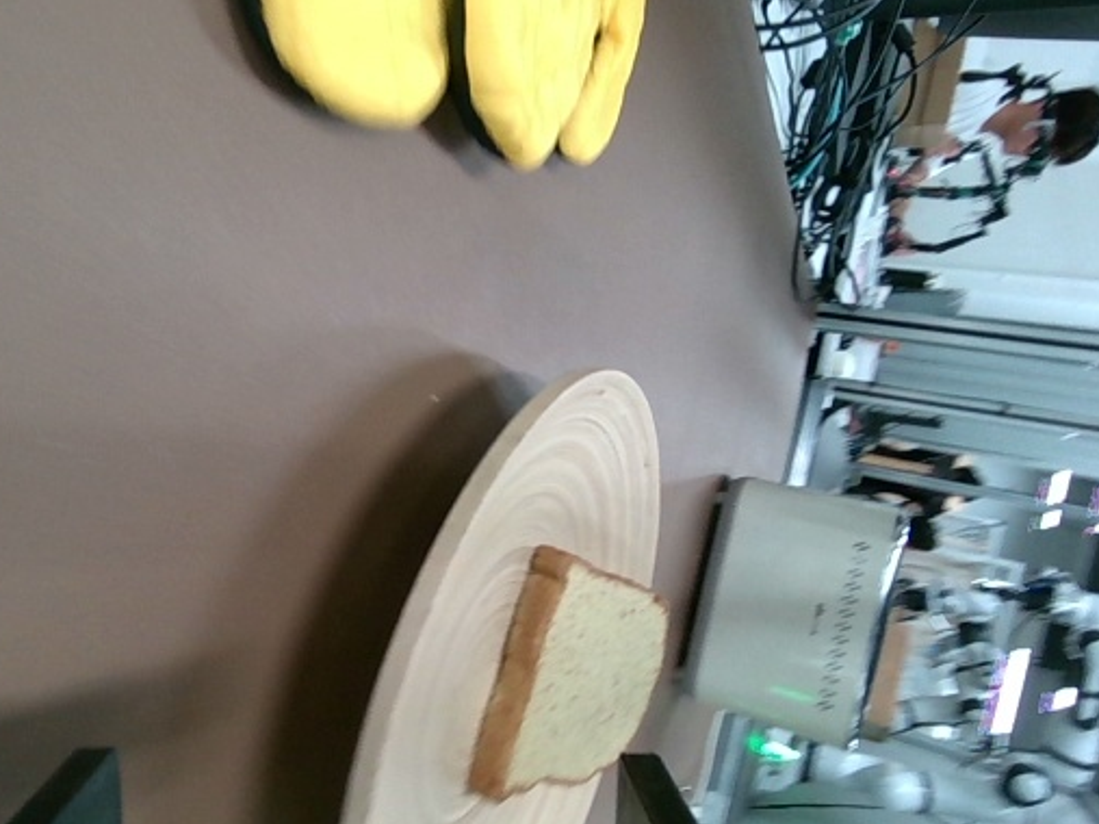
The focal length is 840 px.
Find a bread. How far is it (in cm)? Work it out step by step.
Position in the image: (584, 642)
Opposite edges: (545, 780), (607, 572)
Size in pixels = √((607 − 545)² + (780 − 572)²) = 217 px
True size ≈ 10.0 cm
Distance from the camera = focal length × true size ÷ size in pixels = 840 × 10.0 ÷ 217 = 38.7 cm
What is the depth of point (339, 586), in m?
0.273
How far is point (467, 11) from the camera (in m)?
0.225
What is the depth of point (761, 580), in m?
0.826
